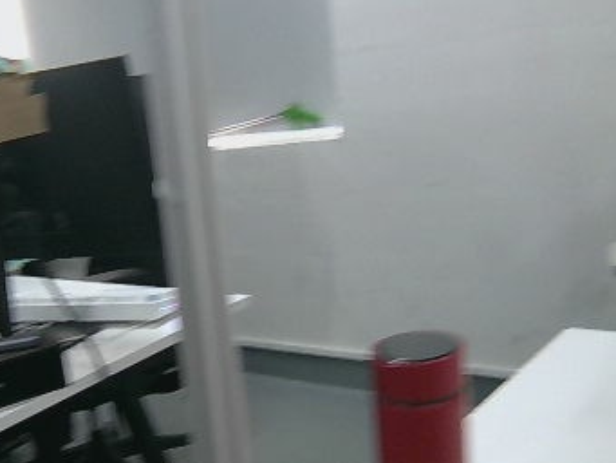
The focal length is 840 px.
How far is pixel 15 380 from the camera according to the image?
3.867ft

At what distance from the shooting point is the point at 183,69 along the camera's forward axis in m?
0.599

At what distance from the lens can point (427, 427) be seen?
55.4cm

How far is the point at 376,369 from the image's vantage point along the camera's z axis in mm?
558

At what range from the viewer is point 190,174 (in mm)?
618

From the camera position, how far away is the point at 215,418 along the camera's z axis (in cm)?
63.4

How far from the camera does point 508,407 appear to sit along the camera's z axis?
0.938 metres

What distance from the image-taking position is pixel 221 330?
0.645 meters

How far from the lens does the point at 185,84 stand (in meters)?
0.601
